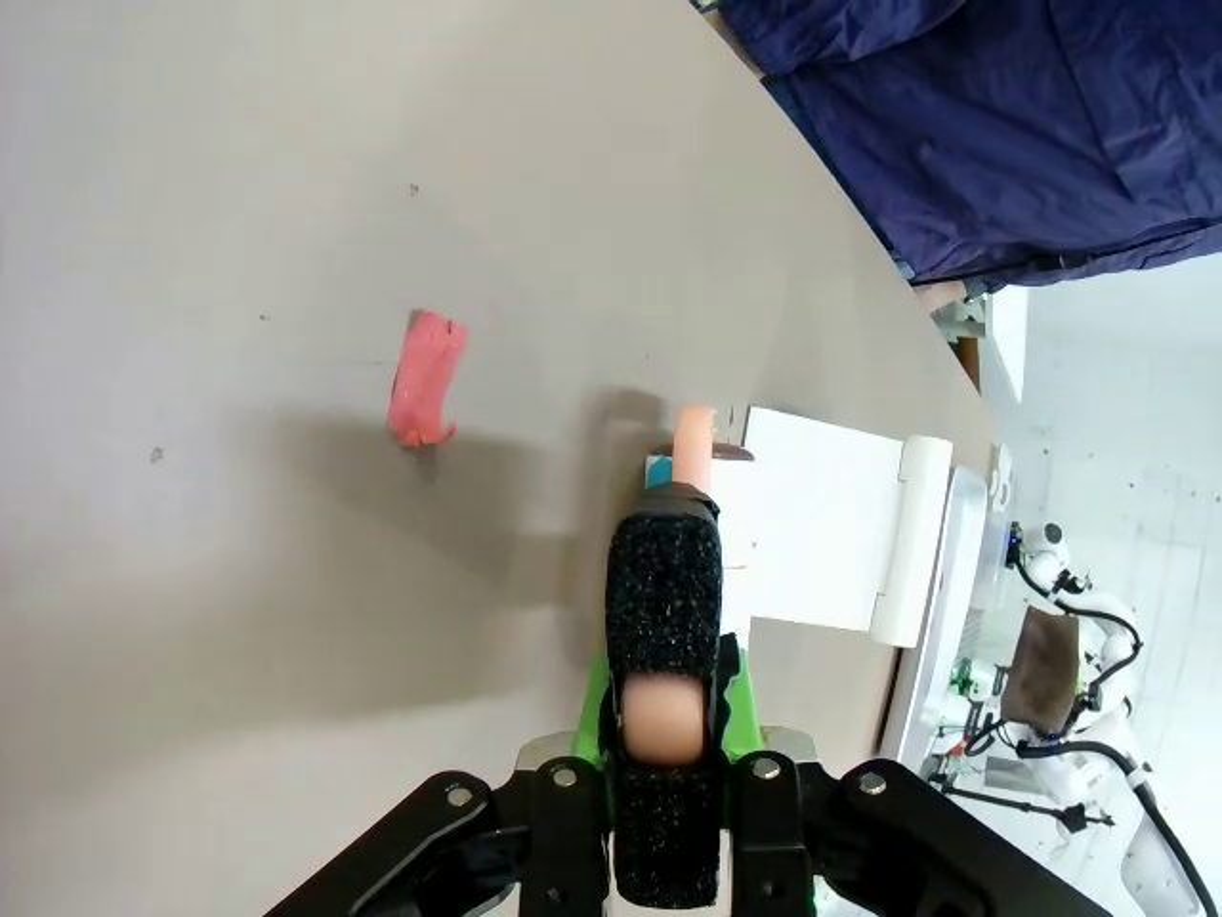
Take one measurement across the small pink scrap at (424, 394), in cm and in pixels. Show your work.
Real size: about 3.9 cm
Opposite edges: (418, 448), (435, 312)
Size in the image = sqrt((435 - 418)^2 + (448 - 312)^2) = 137 px
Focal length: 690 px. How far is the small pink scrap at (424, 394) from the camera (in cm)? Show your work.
Distance from the camera = focal length * real size / size in the image = 690 * 3.9 / 137 = 19.6 cm
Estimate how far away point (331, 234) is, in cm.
15.9
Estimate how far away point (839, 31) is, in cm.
41.5
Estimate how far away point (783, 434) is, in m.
0.34
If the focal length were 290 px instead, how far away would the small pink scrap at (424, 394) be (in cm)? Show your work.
Distance from the camera = focal length * real size / size in the image = 290 * 3.9 / 137 = 8.3 cm
